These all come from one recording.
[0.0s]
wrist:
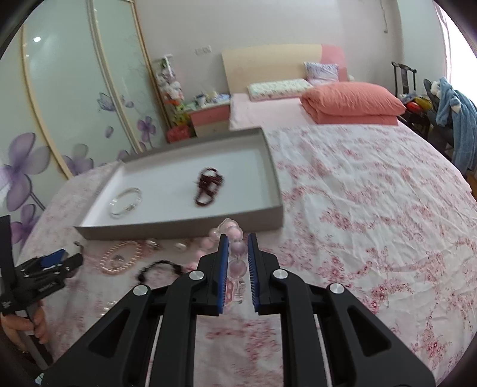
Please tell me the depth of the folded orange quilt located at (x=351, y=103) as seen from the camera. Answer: Approx. 86.0cm
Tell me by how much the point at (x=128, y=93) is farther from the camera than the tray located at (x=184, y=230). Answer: Approx. 116.6cm
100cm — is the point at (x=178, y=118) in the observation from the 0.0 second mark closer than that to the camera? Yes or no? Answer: No
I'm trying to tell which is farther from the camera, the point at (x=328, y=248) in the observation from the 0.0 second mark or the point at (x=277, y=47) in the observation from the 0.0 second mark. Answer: The point at (x=277, y=47) in the observation from the 0.0 second mark
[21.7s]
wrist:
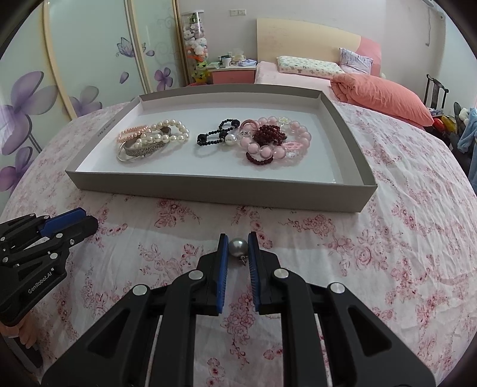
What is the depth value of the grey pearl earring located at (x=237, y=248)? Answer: Approx. 11.8cm
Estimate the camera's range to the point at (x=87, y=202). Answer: Approx. 16.2cm
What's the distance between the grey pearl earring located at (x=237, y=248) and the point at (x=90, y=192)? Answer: Approx. 19.1cm
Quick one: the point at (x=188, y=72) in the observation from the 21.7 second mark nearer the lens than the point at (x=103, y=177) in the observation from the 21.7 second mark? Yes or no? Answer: No
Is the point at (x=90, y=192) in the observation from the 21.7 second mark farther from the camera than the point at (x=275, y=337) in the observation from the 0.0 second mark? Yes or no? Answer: Yes
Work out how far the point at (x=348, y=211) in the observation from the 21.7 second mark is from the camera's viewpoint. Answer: Approx. 13.4cm
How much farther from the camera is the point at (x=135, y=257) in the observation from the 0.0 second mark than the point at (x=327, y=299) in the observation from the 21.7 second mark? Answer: 13.2cm
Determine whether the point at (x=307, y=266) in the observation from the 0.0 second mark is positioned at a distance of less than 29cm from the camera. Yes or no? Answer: Yes
